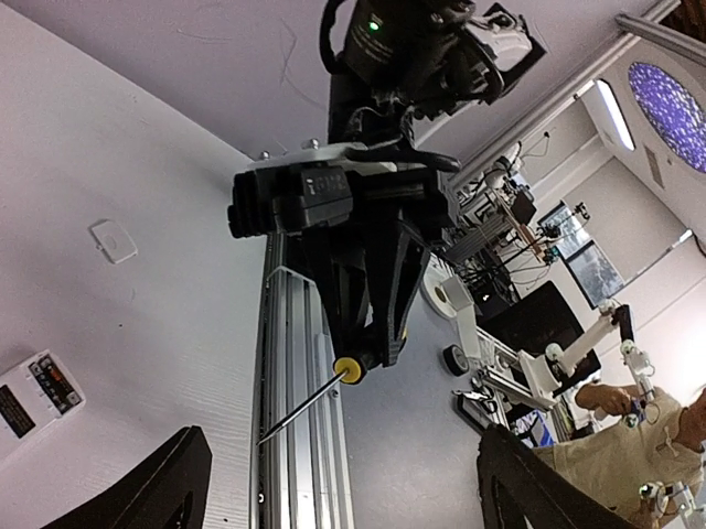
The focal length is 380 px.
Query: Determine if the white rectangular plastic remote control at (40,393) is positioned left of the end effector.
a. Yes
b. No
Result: a. Yes
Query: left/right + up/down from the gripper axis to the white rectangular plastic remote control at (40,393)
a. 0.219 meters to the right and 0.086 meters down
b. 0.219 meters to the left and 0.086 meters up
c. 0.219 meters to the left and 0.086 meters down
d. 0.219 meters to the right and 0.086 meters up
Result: c. 0.219 meters to the left and 0.086 meters down
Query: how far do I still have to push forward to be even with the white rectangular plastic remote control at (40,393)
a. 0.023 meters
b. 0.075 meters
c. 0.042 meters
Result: b. 0.075 meters
